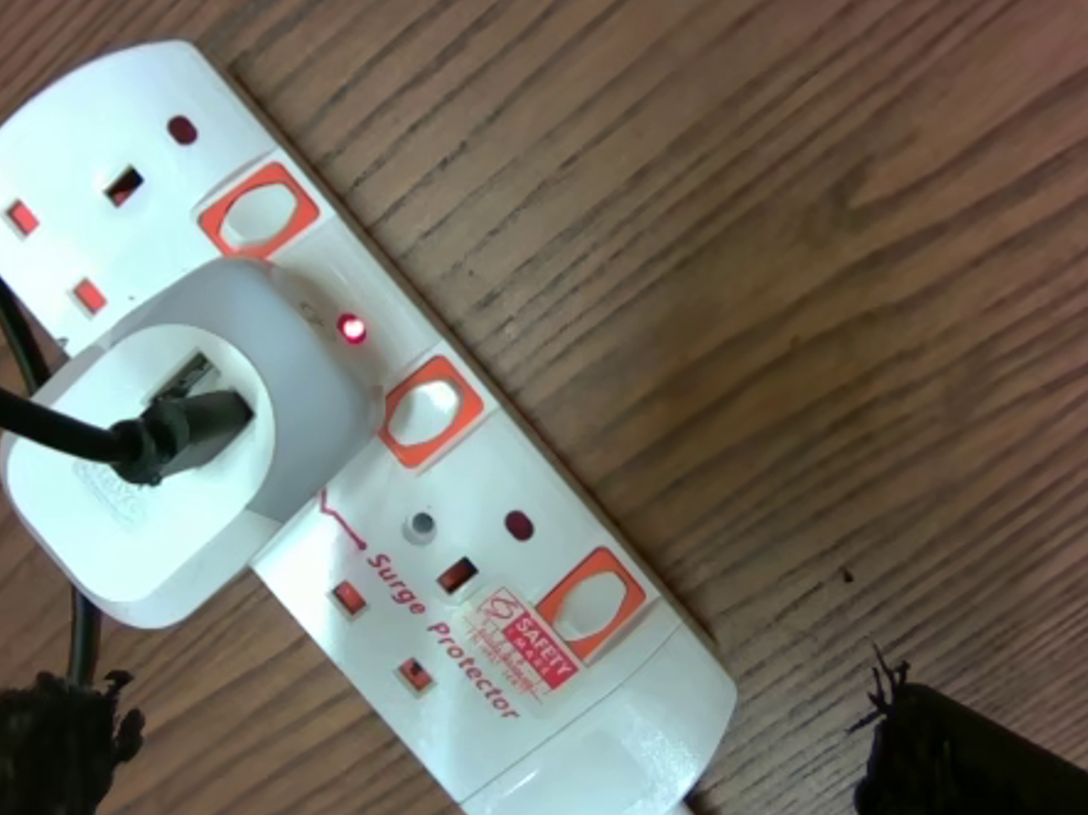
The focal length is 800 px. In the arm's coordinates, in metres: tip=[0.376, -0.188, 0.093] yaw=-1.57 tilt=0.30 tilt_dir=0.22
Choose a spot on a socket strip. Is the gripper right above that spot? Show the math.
Socket strip: pixel (504, 605)
Where the gripper would land: (521, 548)
Gap right in the image ≈ -0.003 m
Gap up in the image ≈ -0.012 m
Image right, in the arm's axes = (cos(yaw), sin(yaw)) = (cos(-1.57), sin(-1.57)) = (0.001, -1.000)
Image up, in the arm's axes = (-sin(yaw), cos(yaw)) = (1.000, 0.001)
Move = gap right × image right + gap up × image up = -0.003 × (0.001, -1.000) + (-0.012) × (1.000, 0.001) = (-0.012, 0.003) m
Goal = tip + move = (0.376, -0.188) + (-0.012, 0.003) = (0.364, -0.185) m
Length of the move = √((-0.012)² + 0.003²) = 0.012 m
Lined up (within 0.02 m)? 0.012 < 0.02, so yes
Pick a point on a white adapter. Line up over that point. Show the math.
White adapter: pixel (160, 546)
Where the gripper would land: (521, 548)
Gap right in the image ≈ -0.062 m
Gap up in the image ≈ 0.008 m
Image right, in the arm's axes = (cos(yaw), sin(yaw)) = (cos(-1.57), sin(-1.57)) = (0.001, -1.000)
Image up, in the arm's axes = (-sin(yaw), cos(yaw)) = (1.000, 0.001)
Move = gap right × image right + gap up × image up = -0.062 × (0.001, -1.000) + 0.008 × (1.000, 0.001) = (0.008, 0.062) m
Goal = tip + move = (0.376, -0.188) + (0.008, 0.062) = (0.384, -0.126) m
Length of the move = √(0.008² + 0.062²) = 0.063 m
Lined up to begin with (within 0.02 m)? 0.063 ≥ 0.02, so no
